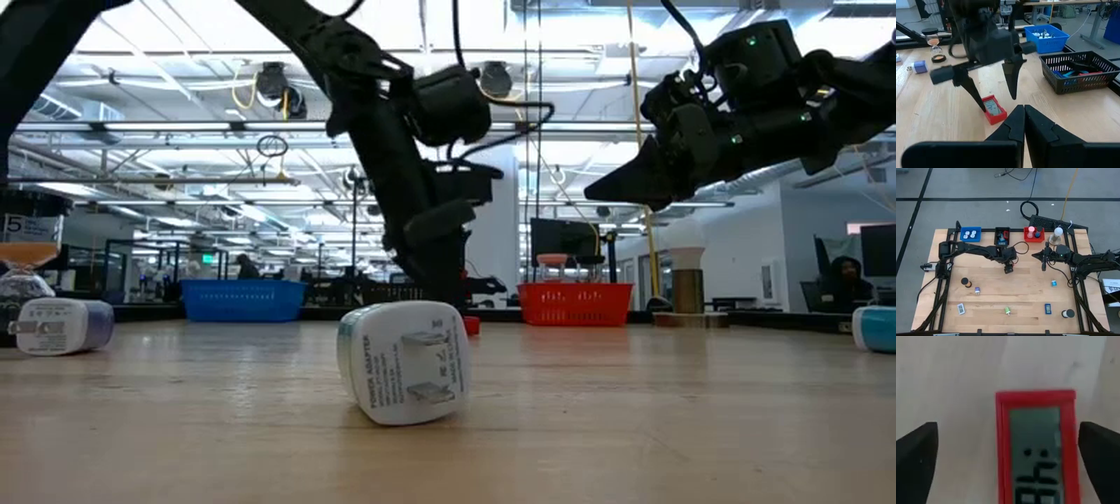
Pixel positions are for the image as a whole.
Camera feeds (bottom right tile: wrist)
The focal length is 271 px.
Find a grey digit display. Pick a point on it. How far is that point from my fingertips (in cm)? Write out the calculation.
Where the fingertips would meet: at (1007, 430), depth ≈ 11.0 cm
Grey digit display: at (1037, 457), depth ≈ 11.6 cm
Ahead = object depth - fingertip depth = 11.6 - 11.0 = 0.6 cm
Right of the fingertips ≈ 1.4 cm
Down from the fingertips ≈ 1.3 cm
Total distance = sqrt(ahead^2 + right^2 + down^2) = sqrt(0.6^2 + 1.4^2 + 1.3^2) = 2.0 cm
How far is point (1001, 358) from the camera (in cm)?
13.4
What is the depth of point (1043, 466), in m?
0.116
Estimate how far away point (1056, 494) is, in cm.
11.4
